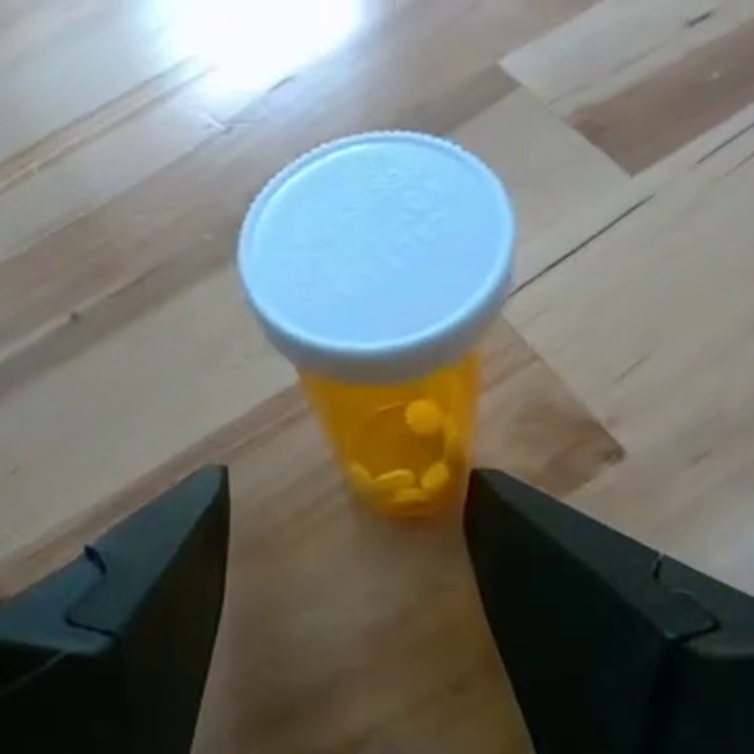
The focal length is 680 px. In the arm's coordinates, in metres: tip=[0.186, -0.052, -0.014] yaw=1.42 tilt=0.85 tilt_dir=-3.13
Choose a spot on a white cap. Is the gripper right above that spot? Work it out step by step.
White cap: at (375, 237)
Going straight down, the gripper lands at: (362, 501)
Offset right in the picture ~ 0.008 m
Offset up in the picture ~ 0.009 m
Picture right, in the arm's axes = (cos(yaw), sin(yaw)) = (cos(1.42), sin(1.42)) = (0.150, 0.989)
Picture up, in the arm's axes = (-sin(yaw), cos(yaw)) = (-0.989, 0.150)
Move = offset right * picture right + offset up * picture up = 0.008 * (0.150, 0.989) + 0.009 * (-0.989, 0.150) = (-0.008, 0.009) m
Goal = tip + move = (0.186, -0.052) + (-0.008, 0.009) = (0.178, -0.043) m
Distance to move = sqrt((-0.008)**2 + 0.009**2) = 0.012 m
Lined up (within 0.02 m)? 0.012 < 0.02, so yes
